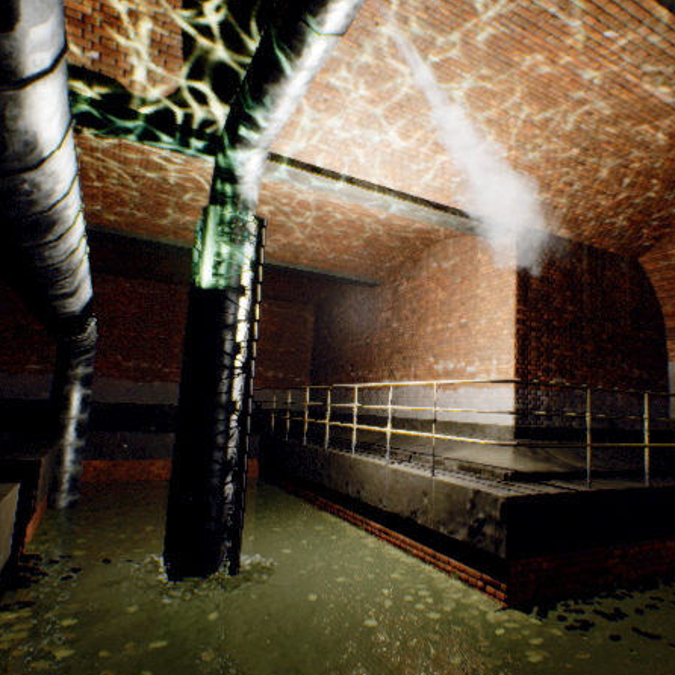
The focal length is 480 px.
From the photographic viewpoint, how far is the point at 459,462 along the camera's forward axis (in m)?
7.42

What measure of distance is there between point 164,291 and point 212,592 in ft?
37.8

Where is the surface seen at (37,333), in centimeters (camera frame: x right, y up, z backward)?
(-825, 9, -1440)

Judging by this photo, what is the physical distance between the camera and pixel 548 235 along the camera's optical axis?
917cm

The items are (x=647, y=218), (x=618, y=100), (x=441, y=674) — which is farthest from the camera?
(x=647, y=218)

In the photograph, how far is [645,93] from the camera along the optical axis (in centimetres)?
533

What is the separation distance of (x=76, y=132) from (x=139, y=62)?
2.34 metres

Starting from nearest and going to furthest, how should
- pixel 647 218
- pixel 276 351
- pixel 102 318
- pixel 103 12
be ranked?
pixel 103 12
pixel 647 218
pixel 102 318
pixel 276 351

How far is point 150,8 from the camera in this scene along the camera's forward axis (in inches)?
201

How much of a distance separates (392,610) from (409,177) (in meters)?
6.64

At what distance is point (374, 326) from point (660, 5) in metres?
10.1

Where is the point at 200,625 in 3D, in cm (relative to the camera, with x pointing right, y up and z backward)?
(-159, -340, -584)

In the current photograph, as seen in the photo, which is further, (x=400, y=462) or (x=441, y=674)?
(x=400, y=462)

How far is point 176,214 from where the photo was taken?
34.1 feet

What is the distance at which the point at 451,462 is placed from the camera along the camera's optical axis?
7483 millimetres

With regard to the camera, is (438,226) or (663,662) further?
(438,226)

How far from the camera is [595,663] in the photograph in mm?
5561

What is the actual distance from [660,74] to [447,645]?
23.3 feet

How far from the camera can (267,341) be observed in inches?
670

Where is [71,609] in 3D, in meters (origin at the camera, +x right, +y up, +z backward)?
(-6.23, -6.46, -12.09)

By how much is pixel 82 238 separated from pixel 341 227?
7706 mm

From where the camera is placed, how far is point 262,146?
6204mm

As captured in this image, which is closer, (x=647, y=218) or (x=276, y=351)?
(x=647, y=218)
